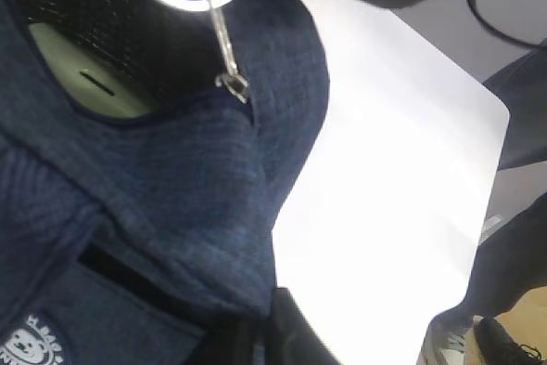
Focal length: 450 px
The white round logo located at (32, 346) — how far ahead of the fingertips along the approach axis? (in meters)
approximately 0.020 m
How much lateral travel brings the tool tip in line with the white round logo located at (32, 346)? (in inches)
2.8 in left
